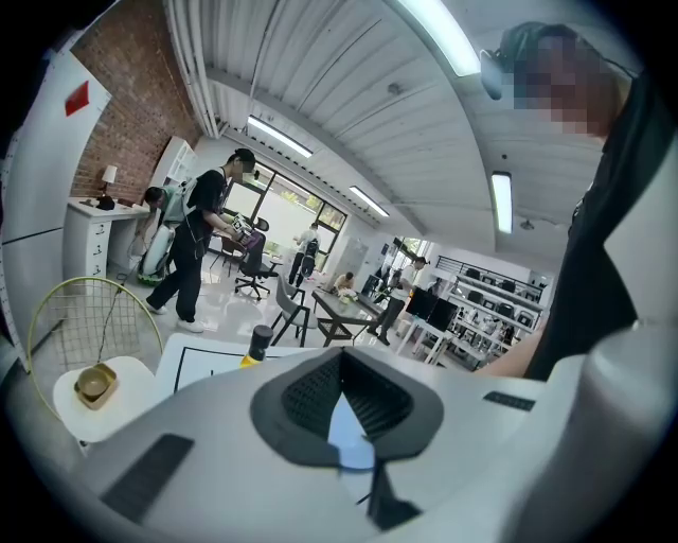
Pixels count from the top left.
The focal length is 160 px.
How far into the scene is the surface at (233,142), counting from the camera? A rough figure will do.
Answer:
2.7 m.
Need the camera-distance difference: the surface at (283,260) minus the surface at (353,143). A rough figure will do.
Answer:
2.1 m.
Based on this photo, what's the distance between the surface at (283,260) and the surface at (462,319)? A rough figure will do.
Answer:
4.6 m.
what depth is the surface at (314,286) at
A rough figure will do.
Answer:
4.3 m.
The surface at (462,319) or the surface at (350,320): which one is farther away from the camera?
Answer:
The surface at (462,319).
need distance the surface at (244,294) to the surface at (353,143)
A rough figure will do.
Answer:
3.0 m.
is the surface at (244,294) closer than 4 m to the camera
Answer:
Yes.
